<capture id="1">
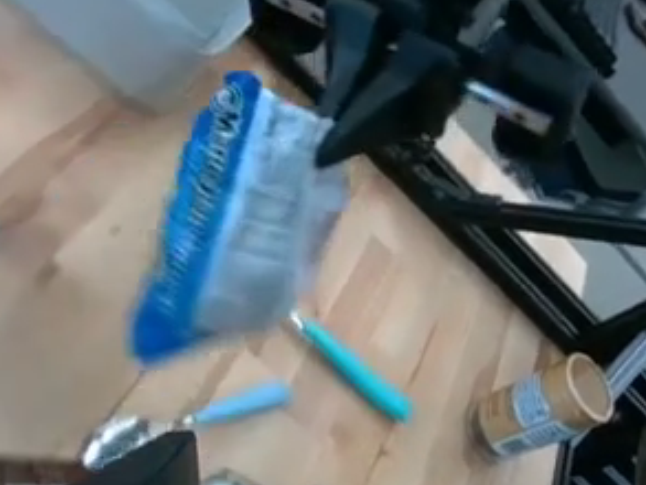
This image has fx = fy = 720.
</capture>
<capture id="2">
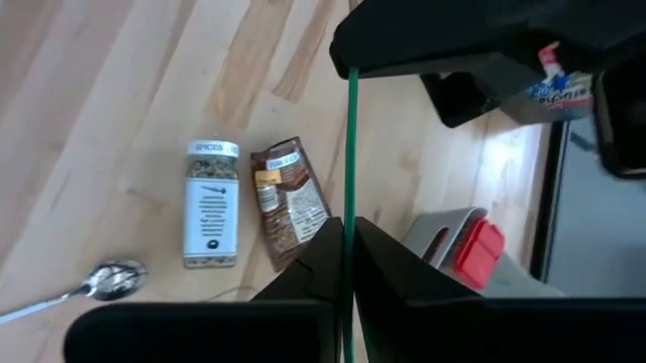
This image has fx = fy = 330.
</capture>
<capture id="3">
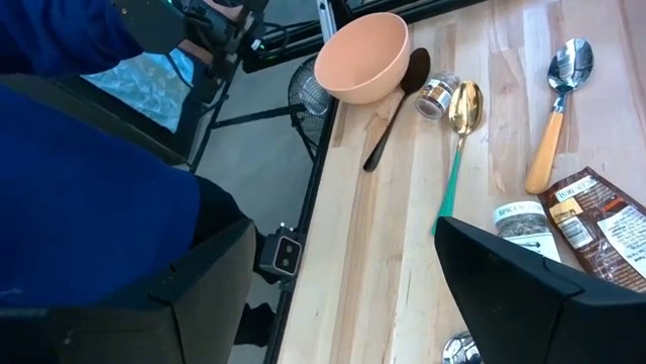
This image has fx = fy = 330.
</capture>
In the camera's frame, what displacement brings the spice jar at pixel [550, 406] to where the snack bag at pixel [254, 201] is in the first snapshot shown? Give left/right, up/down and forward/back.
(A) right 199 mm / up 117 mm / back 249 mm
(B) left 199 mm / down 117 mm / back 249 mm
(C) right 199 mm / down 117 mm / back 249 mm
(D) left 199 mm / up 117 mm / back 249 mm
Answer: D
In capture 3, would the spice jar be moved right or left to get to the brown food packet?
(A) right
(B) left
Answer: A
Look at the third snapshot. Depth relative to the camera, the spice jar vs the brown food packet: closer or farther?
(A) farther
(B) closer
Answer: A
